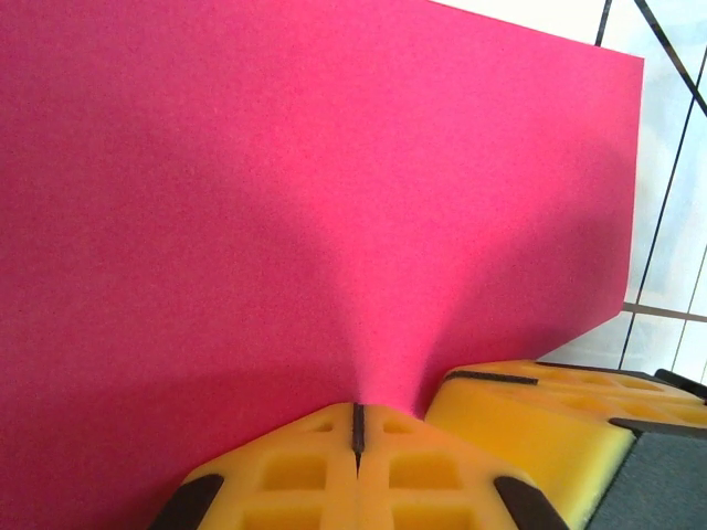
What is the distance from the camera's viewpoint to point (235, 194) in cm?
6.7

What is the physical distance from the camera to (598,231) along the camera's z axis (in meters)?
0.153

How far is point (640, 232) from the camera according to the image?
0.610ft

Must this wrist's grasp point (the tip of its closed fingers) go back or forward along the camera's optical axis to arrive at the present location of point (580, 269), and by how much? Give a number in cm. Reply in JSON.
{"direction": "forward", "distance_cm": 5.6}

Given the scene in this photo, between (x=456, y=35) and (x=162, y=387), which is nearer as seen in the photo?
(x=162, y=387)

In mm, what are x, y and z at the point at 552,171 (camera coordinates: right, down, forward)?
(59, -28, 127)

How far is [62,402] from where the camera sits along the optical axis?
57 millimetres

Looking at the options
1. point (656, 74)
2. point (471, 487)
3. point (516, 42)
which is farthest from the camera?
point (656, 74)

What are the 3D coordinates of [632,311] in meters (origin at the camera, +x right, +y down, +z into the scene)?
(0.130, 0.020, 0.200)

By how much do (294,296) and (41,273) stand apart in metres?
0.037

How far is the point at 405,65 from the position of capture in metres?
0.083

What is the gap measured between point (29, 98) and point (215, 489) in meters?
0.055

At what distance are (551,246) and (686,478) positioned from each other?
2.80 inches

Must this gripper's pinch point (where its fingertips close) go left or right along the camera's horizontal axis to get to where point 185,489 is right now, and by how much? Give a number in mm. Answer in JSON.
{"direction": "left", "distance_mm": 25}

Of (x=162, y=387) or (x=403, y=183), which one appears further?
(x=403, y=183)

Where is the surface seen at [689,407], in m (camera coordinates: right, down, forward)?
(0.076, 0.032, 0.098)

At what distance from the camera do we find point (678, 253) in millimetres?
229

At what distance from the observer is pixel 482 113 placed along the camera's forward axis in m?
0.101

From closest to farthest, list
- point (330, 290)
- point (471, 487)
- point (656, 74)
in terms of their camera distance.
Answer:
point (471, 487), point (330, 290), point (656, 74)

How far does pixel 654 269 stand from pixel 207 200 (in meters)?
0.220

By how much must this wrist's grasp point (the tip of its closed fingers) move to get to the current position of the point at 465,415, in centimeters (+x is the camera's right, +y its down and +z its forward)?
(2.4, -0.1, 0.5)

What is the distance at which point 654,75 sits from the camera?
16.1cm

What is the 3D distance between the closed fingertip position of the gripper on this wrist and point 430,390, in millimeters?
24

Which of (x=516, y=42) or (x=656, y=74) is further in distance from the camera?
(x=656, y=74)

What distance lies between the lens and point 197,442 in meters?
0.070
